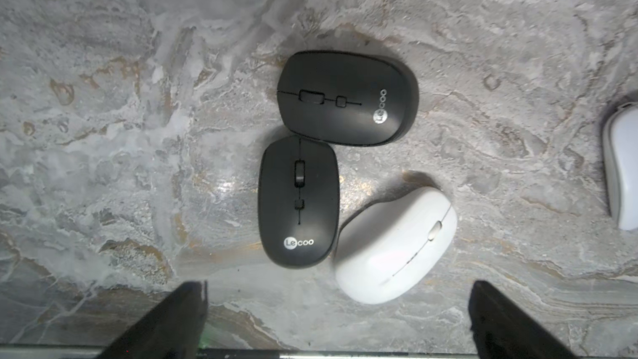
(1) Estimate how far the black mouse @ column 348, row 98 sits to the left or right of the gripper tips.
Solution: Right 0.2 inches.
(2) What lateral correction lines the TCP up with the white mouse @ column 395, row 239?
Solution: Right 1.6 inches.
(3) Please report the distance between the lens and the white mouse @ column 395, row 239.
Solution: 8.1 inches.
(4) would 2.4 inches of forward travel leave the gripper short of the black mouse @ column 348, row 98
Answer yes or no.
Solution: Yes.
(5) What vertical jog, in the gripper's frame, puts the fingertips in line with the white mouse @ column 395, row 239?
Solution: Down 2.6 inches.
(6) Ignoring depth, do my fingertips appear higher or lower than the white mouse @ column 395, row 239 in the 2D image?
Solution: Lower.
